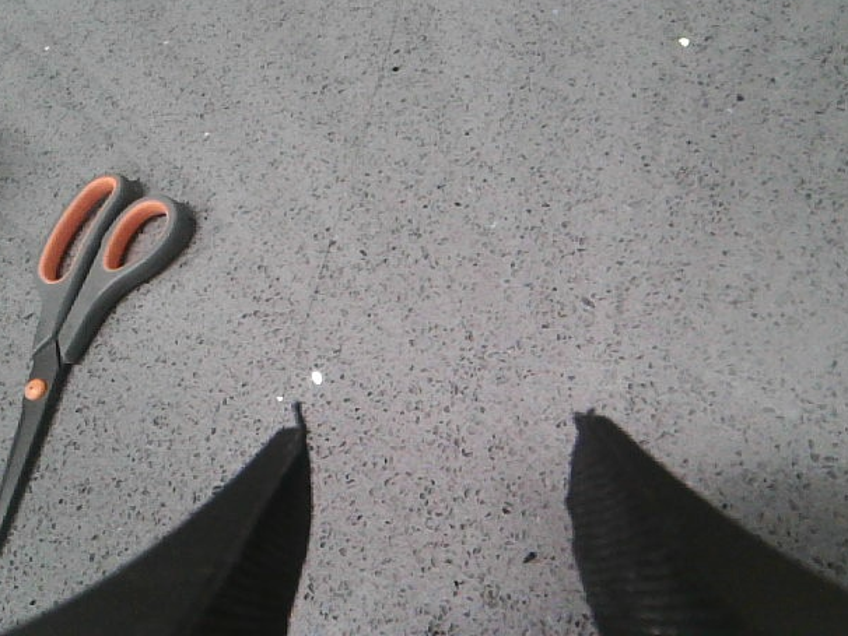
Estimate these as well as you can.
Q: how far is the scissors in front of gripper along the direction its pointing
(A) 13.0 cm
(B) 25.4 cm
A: (B)
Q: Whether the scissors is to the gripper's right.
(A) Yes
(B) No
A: (B)
